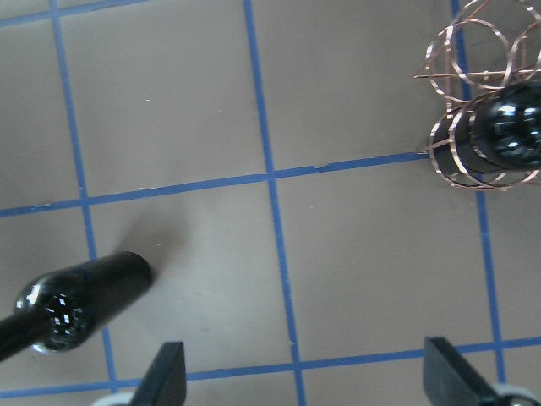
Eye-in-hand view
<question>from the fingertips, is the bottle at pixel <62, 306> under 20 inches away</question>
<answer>yes</answer>
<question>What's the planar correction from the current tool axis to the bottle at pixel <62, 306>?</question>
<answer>left: 7.5 inches, then down: 1.7 inches</answer>
